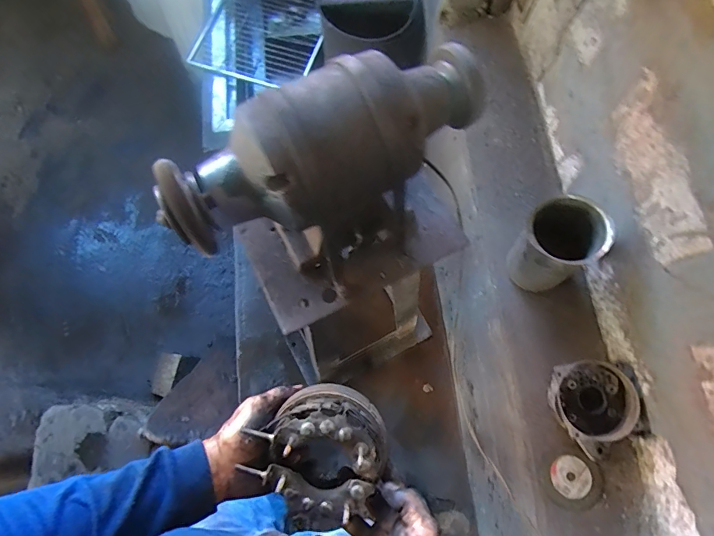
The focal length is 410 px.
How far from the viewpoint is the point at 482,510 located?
43.16 inches

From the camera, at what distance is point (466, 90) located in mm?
503

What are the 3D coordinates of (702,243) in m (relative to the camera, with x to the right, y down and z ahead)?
(0.480, -0.034, 0.571)

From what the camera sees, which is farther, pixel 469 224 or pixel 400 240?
pixel 469 224

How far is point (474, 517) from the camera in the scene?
1.172 metres

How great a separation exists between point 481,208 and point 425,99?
0.522 m

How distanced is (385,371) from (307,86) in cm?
103.0

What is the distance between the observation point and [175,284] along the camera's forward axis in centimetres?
216.9

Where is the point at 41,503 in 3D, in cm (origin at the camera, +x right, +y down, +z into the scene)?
(-25.0, 18.7, 32.6)

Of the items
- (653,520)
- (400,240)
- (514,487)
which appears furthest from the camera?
(514,487)

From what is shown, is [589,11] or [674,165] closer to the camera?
[674,165]

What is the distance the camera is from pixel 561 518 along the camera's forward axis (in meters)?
0.720

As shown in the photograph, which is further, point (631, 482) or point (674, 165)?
point (631, 482)

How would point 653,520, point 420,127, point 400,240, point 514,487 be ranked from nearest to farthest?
1. point 420,127
2. point 400,240
3. point 653,520
4. point 514,487

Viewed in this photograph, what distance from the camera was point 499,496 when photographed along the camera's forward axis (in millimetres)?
955

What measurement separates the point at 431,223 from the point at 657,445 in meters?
0.543

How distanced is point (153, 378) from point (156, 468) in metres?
1.855

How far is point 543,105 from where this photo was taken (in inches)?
36.99

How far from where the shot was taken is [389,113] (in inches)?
16.88

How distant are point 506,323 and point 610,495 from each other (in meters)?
0.342

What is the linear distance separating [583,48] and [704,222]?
1.361 feet

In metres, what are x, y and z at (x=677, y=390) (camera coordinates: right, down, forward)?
(0.497, 0.189, 0.638)

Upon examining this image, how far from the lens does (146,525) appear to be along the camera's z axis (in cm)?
35.9
